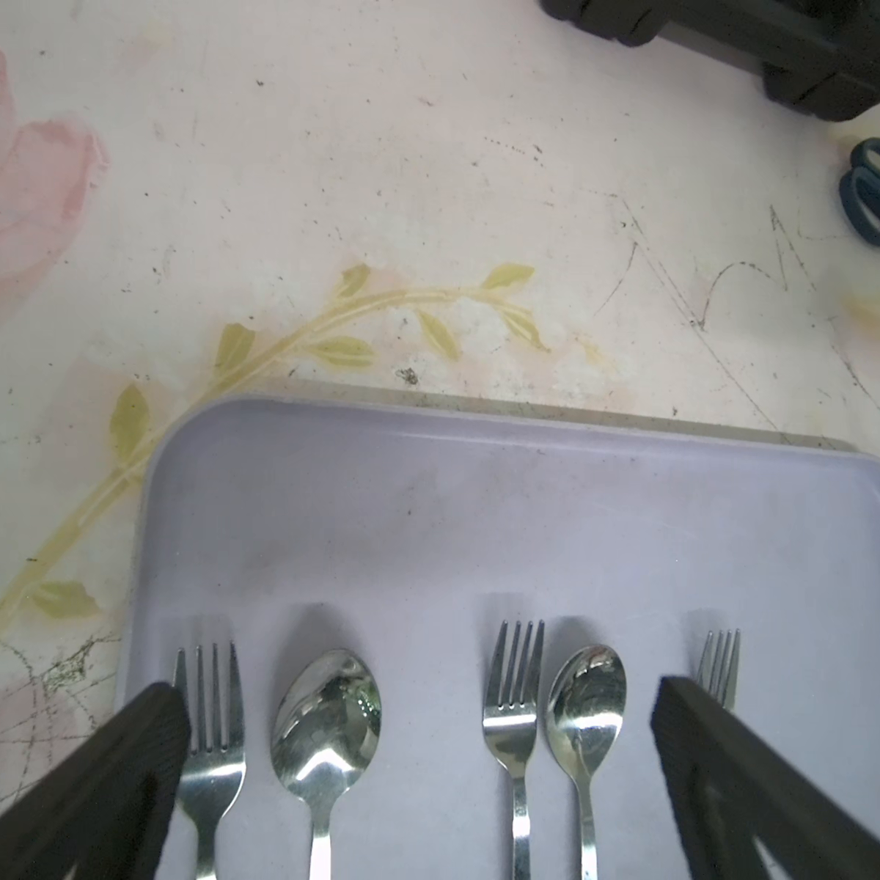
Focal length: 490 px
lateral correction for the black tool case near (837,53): right
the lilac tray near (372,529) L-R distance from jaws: 2.0 cm left
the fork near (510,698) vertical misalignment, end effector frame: 9.5 cm down
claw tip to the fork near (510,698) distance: 12.5 cm
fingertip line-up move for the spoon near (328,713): 3.1 cm left, 6.6 cm down
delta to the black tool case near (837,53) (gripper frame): 22.6 cm right, 13.9 cm up, 26.3 cm forward
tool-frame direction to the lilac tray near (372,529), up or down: down
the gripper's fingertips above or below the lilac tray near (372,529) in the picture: below
